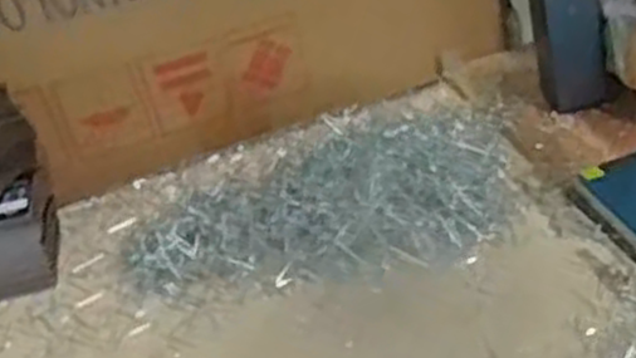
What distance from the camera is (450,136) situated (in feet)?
2.317

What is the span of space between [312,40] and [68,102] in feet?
0.681

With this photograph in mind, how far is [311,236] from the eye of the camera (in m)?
0.730

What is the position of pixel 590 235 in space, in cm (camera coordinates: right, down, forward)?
(19.2, 4.0, 68.8)

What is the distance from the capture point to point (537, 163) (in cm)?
76.9

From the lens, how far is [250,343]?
66.8 cm

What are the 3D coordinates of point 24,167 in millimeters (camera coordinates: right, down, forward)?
(-216, -7, 789)

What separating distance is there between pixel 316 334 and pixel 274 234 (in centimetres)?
9.9

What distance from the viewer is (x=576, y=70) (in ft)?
2.645

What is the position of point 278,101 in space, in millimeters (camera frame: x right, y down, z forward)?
(-34, -69, 912)

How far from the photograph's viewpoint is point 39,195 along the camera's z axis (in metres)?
0.790

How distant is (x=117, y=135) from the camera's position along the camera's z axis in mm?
878

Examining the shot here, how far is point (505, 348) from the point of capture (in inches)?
24.11

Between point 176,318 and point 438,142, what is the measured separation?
0.218m

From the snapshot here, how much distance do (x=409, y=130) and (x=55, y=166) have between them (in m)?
0.328

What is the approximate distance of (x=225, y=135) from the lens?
91.6 centimetres

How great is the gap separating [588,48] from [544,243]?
0.196m

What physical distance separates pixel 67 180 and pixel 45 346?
0.203m
